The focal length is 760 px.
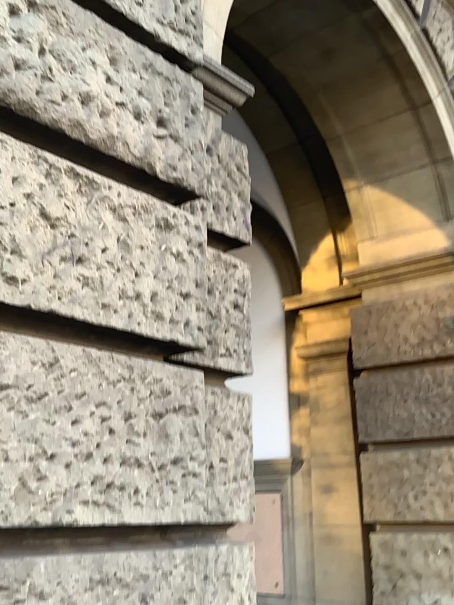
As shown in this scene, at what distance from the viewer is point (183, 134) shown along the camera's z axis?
248 centimetres

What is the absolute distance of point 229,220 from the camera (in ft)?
9.26

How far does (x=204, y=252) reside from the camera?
252 cm

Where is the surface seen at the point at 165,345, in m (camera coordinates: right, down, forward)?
(-0.18, 0.13, 2.24)

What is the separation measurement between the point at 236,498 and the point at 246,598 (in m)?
0.34

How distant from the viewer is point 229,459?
2.58 meters

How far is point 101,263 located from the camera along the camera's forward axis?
2.07 m

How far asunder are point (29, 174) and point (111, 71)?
1.67 feet

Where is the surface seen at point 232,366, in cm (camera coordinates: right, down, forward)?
(2, 23, 271)

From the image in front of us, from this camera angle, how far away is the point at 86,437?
1944mm

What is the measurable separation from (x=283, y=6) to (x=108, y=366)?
3.23 meters

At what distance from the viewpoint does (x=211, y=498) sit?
2.35 m

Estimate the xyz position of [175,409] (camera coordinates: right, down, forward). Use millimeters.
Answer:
(-149, 312, 2236)

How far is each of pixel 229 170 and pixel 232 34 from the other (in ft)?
7.44

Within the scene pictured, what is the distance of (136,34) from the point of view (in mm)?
2389

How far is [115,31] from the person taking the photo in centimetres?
231
